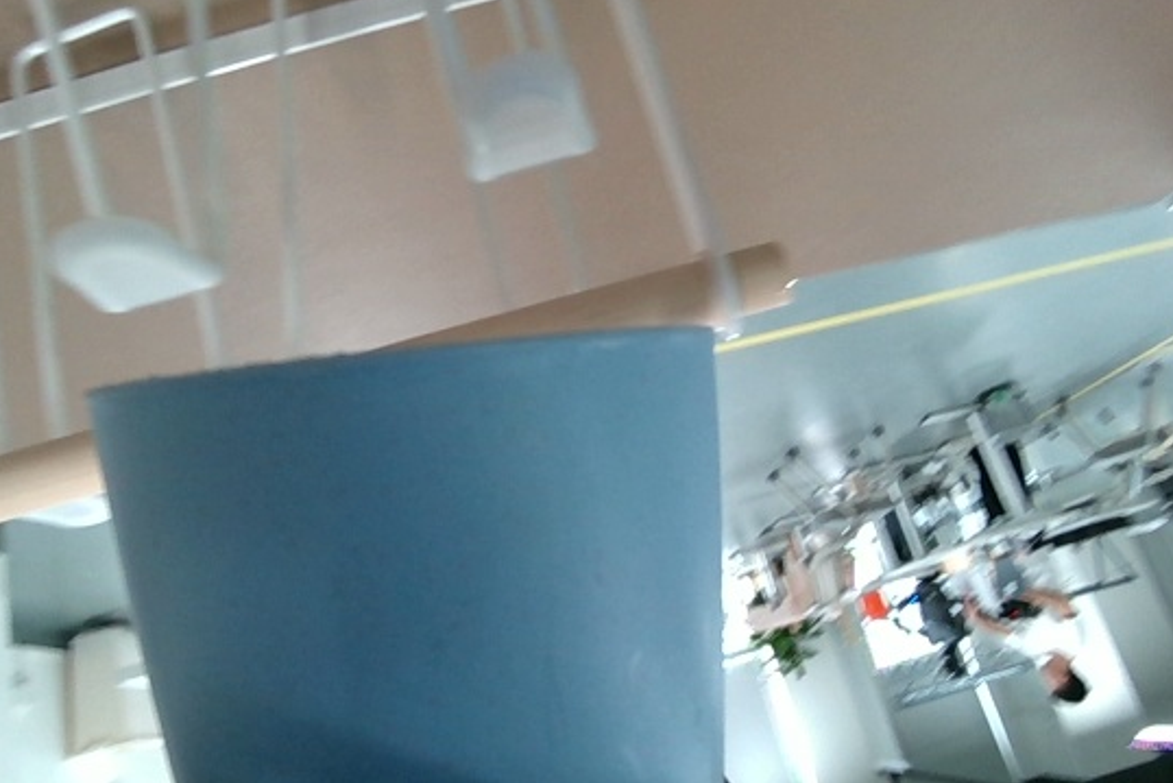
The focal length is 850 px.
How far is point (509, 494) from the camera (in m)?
0.077
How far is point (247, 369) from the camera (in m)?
0.073
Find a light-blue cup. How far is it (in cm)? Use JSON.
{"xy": [421, 574], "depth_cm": 7.6}
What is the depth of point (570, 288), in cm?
51.7
